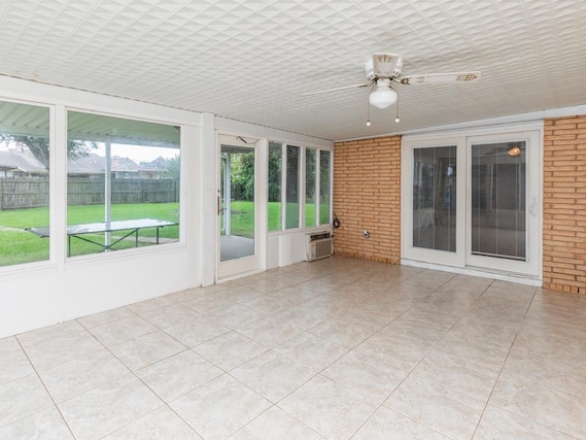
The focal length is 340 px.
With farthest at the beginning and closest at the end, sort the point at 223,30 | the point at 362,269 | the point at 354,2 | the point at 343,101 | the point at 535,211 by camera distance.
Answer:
1. the point at 362,269
2. the point at 535,211
3. the point at 343,101
4. the point at 223,30
5. the point at 354,2

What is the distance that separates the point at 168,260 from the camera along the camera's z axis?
449 cm

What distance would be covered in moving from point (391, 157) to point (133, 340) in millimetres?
5068

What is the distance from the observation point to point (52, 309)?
11.5ft

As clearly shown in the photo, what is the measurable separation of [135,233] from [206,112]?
6.04ft

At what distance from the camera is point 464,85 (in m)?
3.42

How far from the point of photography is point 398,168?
20.2ft

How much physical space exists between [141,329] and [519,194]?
5247 millimetres

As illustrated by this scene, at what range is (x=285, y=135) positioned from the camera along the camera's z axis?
597 centimetres

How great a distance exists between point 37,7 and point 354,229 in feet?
18.9

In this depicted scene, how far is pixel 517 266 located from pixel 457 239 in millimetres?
921

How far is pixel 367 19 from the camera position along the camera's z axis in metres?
2.12

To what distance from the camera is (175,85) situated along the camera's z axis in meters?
3.44

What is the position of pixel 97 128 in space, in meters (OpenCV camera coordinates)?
(-2.22, -1.04, 3.90)

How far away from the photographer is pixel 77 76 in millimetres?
3204

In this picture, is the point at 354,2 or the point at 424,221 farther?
the point at 424,221

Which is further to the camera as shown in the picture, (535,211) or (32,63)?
(535,211)

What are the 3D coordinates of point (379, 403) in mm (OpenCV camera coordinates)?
(557, 1177, 2167)

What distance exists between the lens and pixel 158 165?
4.45 m

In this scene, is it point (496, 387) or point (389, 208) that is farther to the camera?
point (389, 208)

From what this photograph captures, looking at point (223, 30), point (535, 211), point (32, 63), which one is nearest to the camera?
point (223, 30)

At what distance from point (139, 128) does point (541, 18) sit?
4.07 m

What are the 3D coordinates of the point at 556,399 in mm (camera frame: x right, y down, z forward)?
(1723, 1170, 2177)
